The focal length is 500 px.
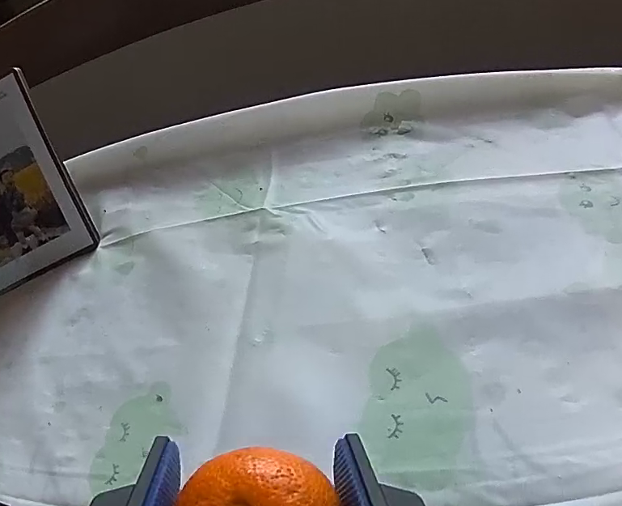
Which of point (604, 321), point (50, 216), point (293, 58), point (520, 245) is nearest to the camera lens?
point (604, 321)

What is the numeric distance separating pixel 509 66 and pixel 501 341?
1.711 ft

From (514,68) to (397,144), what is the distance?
1.264 feet

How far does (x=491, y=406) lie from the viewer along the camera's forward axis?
0.176 metres

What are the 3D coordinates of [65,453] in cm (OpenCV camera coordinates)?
(-11.7, 9.4, 20.3)

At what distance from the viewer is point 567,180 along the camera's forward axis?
26.4cm

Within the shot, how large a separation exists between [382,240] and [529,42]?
0.485 metres

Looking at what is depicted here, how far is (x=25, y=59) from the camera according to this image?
0.626 meters

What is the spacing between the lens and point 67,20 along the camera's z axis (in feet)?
1.944

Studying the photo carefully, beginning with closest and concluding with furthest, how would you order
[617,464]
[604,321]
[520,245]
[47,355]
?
[617,464] → [604,321] → [520,245] → [47,355]

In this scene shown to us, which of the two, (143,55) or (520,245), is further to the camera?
(143,55)

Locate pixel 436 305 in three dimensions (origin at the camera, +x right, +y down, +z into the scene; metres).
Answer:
(0.057, 0.023, 0.220)

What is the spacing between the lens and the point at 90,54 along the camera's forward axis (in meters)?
0.630

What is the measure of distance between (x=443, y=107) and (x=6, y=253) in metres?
0.333

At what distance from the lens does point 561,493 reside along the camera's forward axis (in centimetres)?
14.3

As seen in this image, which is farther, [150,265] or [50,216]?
[50,216]

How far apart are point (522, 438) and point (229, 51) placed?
59.3 cm

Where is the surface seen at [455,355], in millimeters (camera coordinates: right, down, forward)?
(61, 41, 198)

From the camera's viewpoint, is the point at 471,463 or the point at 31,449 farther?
the point at 31,449

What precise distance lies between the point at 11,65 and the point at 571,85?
28.86 inches

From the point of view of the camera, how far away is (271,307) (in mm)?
243

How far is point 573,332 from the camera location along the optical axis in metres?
0.191

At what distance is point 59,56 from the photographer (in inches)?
24.74
